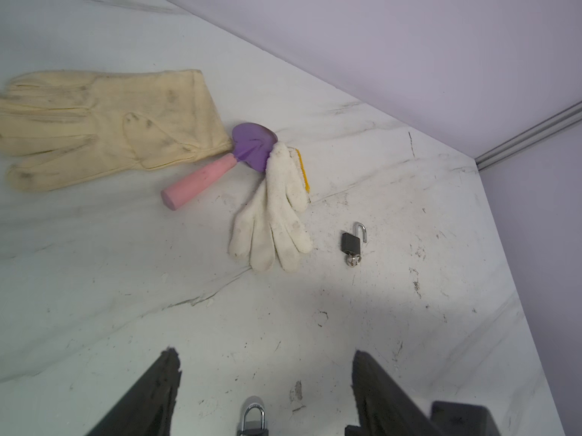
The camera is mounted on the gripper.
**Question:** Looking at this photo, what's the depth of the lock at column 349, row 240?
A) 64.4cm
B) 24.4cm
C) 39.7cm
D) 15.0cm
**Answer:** C

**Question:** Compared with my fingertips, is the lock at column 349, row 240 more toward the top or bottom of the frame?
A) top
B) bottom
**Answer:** A

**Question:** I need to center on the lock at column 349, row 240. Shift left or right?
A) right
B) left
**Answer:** A

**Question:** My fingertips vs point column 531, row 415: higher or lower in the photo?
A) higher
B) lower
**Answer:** A

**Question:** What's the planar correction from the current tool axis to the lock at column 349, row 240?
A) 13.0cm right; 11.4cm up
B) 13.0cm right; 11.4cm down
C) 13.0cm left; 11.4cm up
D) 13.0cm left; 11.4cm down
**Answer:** B

